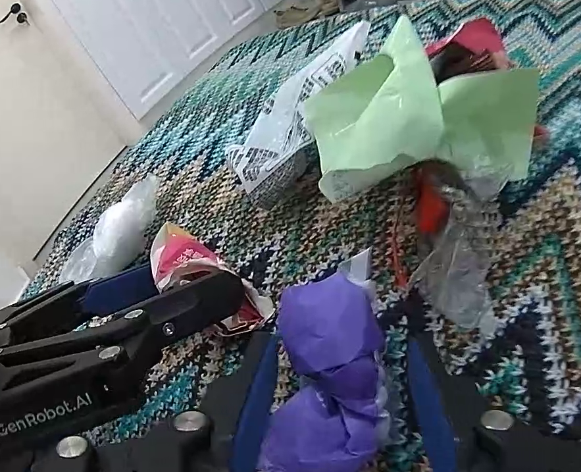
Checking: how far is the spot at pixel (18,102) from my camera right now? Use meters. roughly 1.451 m
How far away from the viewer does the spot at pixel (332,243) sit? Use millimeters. roughly 184 mm
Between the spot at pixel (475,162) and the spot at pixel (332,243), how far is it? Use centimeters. roughly 7.4 cm
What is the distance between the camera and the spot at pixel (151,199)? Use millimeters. roughly 265 mm
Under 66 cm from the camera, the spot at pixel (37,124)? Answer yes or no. no
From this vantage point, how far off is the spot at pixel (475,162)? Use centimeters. roughly 13.8 cm
